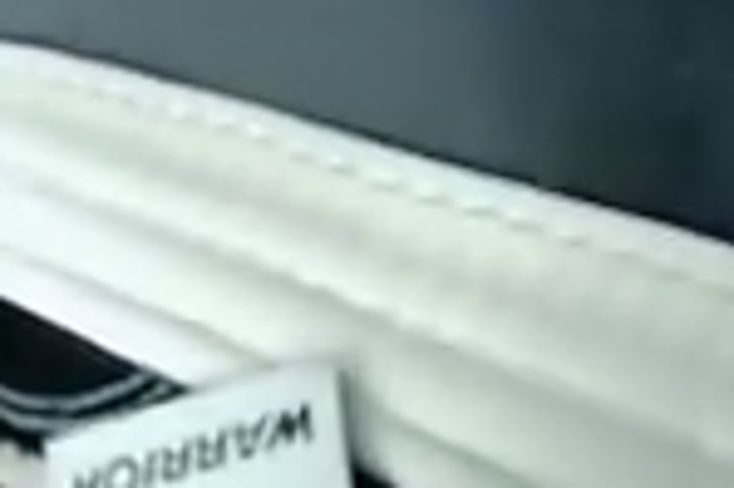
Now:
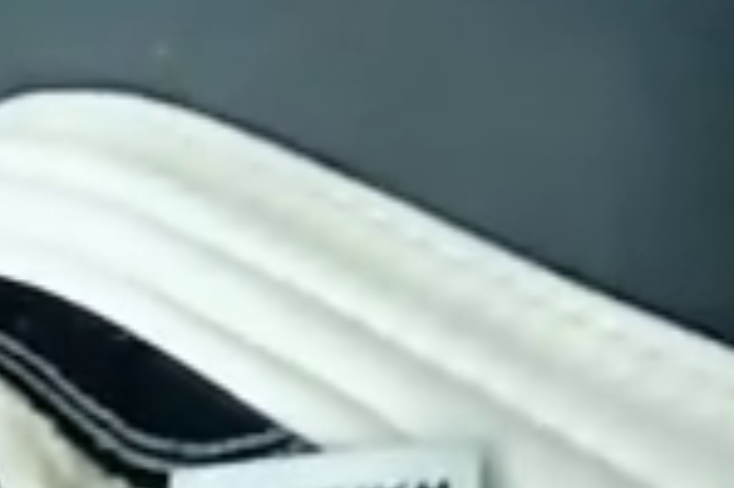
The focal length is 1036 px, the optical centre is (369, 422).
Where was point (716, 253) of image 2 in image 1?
[553, 115]
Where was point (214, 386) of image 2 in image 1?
[74, 336]
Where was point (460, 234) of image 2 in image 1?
[295, 127]
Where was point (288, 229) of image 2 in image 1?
[120, 157]
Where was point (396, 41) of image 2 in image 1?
out of view
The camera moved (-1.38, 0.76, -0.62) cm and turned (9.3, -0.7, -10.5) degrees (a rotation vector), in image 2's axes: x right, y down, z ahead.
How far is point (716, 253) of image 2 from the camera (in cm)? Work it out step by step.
Match in image 1: (553, 115)
Lens distortion: too large to triangulate
Estimated depth ≈ 10.1 cm
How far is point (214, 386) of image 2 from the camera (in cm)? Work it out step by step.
Match in image 1: (74, 336)
Lens distortion: too large to triangulate
Estimated depth ≈ 12.6 cm
